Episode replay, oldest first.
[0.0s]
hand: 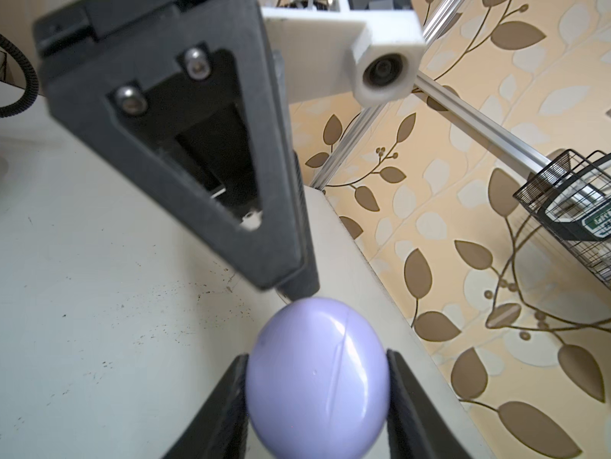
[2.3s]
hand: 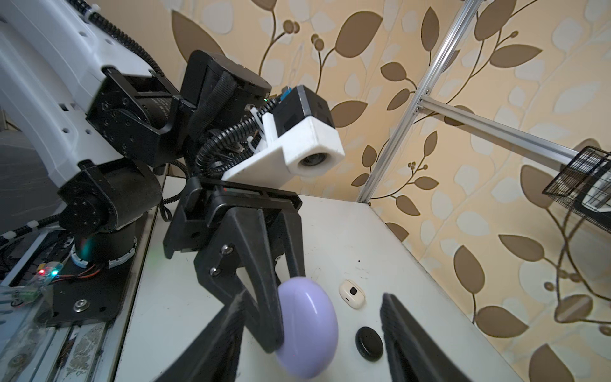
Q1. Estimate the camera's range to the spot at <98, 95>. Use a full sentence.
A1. Measured from the camera, the spot at <98, 95> is 195 millimeters away.

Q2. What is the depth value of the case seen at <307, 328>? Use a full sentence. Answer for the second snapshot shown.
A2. Looking through the camera, the case seen at <307, 328> is about 119 millimeters away.

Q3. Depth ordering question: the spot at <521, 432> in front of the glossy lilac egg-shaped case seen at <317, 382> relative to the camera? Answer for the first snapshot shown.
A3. no

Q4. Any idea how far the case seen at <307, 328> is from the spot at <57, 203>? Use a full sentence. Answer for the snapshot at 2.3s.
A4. distance from the case seen at <307, 328> to the spot at <57, 203> is roughly 316 millimeters

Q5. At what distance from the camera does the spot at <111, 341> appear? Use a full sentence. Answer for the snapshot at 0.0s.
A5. The z-distance from the camera to the spot at <111, 341> is 256 millimeters.

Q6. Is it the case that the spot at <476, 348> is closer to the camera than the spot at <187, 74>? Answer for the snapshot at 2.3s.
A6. no

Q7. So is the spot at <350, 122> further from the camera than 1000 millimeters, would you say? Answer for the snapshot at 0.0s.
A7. no

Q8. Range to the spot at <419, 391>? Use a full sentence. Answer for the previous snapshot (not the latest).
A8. The camera is separated from the spot at <419, 391> by 75 millimeters.

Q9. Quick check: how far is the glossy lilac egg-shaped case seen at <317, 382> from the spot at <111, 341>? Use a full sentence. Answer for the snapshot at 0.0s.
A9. The direct distance between the glossy lilac egg-shaped case seen at <317, 382> and the spot at <111, 341> works out to 261 millimeters.

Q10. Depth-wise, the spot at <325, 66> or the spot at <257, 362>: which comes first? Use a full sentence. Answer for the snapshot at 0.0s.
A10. Of the spot at <325, 66> and the spot at <257, 362>, the one in front from the camera's view is the spot at <257, 362>.

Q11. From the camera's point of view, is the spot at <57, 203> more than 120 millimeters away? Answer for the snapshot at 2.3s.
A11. yes

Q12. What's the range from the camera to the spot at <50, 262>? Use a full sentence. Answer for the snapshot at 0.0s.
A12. Along the camera's viewing axis, the spot at <50, 262> is 270 millimeters out.

